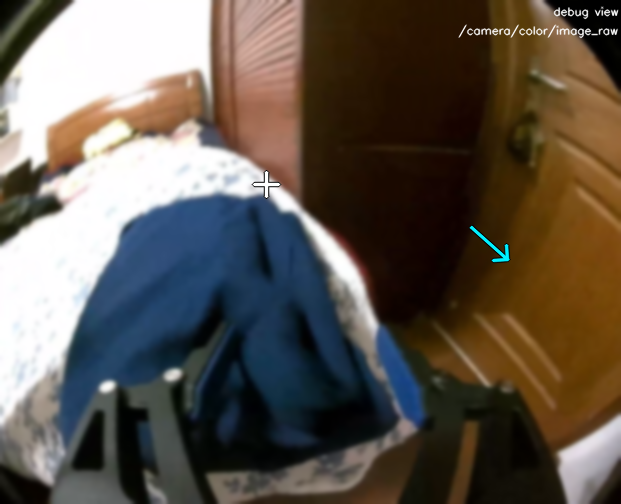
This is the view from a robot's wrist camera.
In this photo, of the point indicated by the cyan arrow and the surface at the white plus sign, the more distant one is the point indicated by the cyan arrow.
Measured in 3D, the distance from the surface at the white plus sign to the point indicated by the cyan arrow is 709 millimeters.
